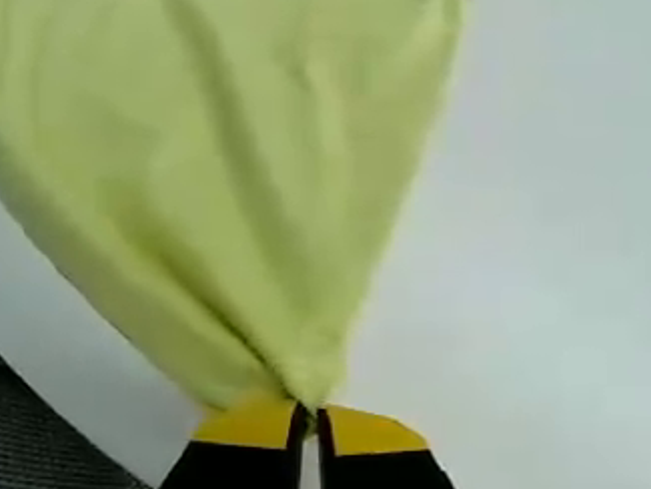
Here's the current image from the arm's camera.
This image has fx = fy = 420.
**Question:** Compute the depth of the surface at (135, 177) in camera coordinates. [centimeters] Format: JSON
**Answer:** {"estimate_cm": 13.4}

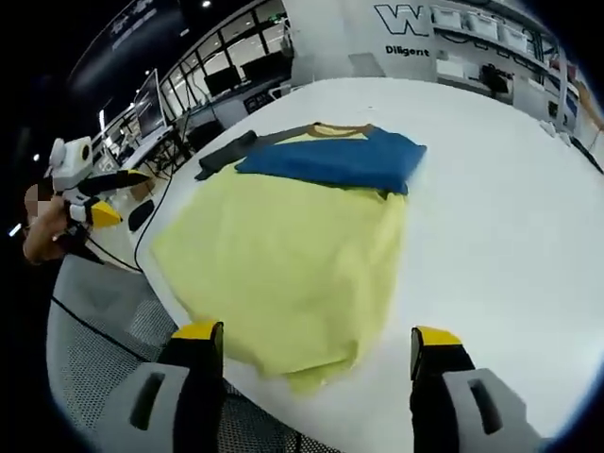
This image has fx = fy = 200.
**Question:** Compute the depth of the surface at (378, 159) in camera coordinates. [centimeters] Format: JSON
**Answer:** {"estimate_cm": 25.2}

